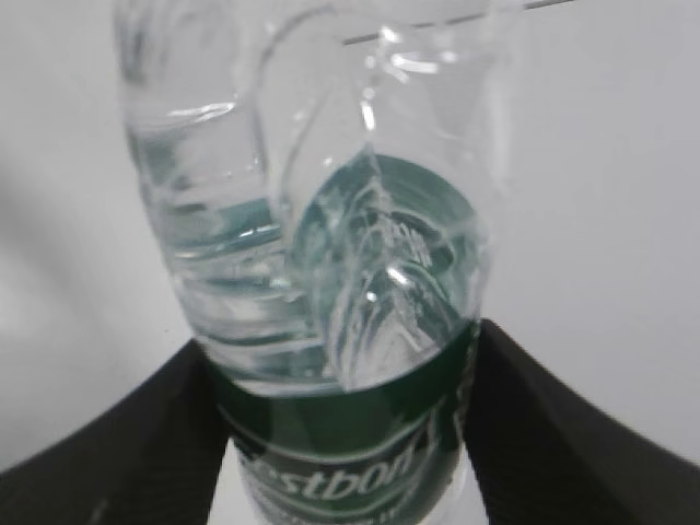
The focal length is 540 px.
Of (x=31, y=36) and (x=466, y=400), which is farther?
(x=31, y=36)

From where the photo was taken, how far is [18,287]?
174 millimetres

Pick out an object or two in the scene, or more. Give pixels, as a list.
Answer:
- bottle (328, 273)

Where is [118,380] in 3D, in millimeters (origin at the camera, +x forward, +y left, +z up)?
(216, 93, -55)

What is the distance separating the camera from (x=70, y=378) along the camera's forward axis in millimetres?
190

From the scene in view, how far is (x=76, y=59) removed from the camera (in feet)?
0.73

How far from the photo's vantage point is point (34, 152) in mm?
190

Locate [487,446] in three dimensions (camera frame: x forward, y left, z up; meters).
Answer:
(0.095, -0.024, -0.036)

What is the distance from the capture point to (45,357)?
0.592 ft

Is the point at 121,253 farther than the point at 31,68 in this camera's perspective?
Yes

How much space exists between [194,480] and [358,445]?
0.03 m

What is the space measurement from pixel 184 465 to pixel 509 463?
0.164ft

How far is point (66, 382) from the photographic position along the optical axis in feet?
0.62

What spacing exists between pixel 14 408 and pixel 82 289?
0.05 meters

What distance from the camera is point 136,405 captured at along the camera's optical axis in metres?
0.08

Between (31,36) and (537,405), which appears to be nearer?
(537,405)

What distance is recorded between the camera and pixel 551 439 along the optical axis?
7.6 centimetres

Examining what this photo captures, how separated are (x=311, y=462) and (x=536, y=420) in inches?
1.37
